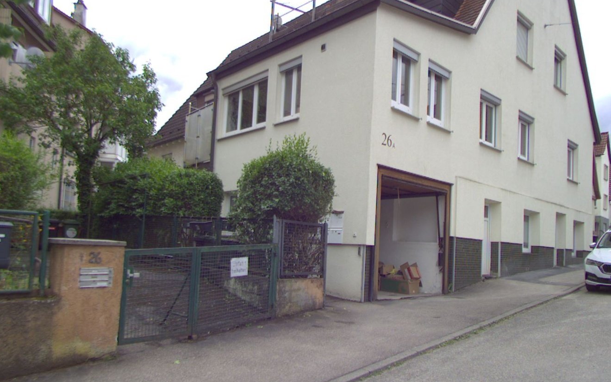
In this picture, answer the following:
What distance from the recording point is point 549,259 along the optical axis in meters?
14.8

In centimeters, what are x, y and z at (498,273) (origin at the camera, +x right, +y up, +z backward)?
(531, -219, -1258)

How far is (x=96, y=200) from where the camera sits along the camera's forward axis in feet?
41.1

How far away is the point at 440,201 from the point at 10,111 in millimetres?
11515

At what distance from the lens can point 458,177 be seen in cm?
1125

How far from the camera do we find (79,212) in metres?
14.5

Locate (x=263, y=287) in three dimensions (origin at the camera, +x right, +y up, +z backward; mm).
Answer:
(-668, -1466, -7155)

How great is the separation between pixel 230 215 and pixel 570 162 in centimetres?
1468

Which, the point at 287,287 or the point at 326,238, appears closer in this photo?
the point at 287,287

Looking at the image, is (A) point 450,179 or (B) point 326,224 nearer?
(B) point 326,224

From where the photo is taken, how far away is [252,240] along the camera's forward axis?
311 inches

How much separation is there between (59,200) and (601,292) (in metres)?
21.3

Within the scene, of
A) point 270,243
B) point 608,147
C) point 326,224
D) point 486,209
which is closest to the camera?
point 270,243

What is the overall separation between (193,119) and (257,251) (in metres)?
8.90

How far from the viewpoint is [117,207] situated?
12.0m

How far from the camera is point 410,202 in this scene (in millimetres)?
12216

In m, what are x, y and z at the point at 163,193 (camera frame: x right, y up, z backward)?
(-3.26, -0.05, -10.51)

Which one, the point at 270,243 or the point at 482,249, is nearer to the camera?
the point at 270,243

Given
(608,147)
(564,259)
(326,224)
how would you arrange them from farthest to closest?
1. (608,147)
2. (564,259)
3. (326,224)

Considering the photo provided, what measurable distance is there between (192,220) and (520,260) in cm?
950

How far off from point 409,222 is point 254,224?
18.0 feet

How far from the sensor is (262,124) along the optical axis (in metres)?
12.1

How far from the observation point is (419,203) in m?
12.0
